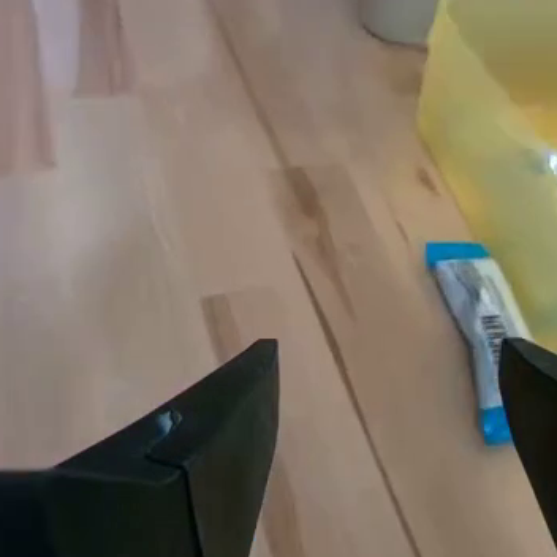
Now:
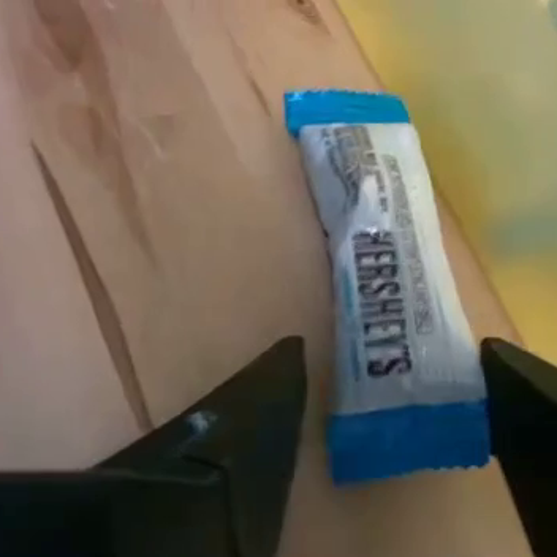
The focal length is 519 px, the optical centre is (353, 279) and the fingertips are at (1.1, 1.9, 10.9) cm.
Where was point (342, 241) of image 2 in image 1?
[474, 320]
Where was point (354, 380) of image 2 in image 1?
[492, 389]
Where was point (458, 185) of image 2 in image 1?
[518, 288]
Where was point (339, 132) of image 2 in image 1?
[460, 265]
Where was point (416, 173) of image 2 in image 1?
[502, 284]
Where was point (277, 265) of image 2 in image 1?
[423, 326]
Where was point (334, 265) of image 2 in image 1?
[469, 331]
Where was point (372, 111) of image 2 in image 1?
[470, 252]
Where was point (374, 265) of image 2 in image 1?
[494, 332]
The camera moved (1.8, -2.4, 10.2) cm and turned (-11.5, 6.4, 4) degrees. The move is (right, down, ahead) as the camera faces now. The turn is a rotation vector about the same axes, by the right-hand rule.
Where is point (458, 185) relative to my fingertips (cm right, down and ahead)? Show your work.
Match in image 1: (518, 288)
Lens distortion: small, but there's too little parallax to triangulate reliably
Depth ~ 12.8 cm
Right of the camera = (x - centre x) * depth / focal length = (458 - 353) * 12.8 / 519 = 2.6 cm
Down from the camera = (y - centre y) * depth / focal length = (185 - 279) * 12.8 / 519 = -2.3 cm
From the fingertips = (right, down, depth) - fingertips = (2.6, -2.3, 12.8) - (1.1, 1.9, 10.9) = (1.5, -4.2, 1.9) cm
Would closing now pinch that exact spot? no
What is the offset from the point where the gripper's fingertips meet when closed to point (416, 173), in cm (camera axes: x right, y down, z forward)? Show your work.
Match in image 1: (502, 284)
Lens distortion: too large to triangulate
Depth ~ 12.0 cm
Right of the camera = (x - centre x) * depth / focal length = (416 - 353) * 12.0 / 519 = 1.5 cm
Down from the camera = (y - centre y) * depth / focal length = (173 - 279) * 12.0 / 519 = -2.5 cm
From the fingertips = (right, down, depth) - fingertips = (1.5, -2.5, 12.0) - (1.1, 1.9, 10.9) = (0.4, -4.4, 1.1) cm
Would closing now pinch that exact spot? no
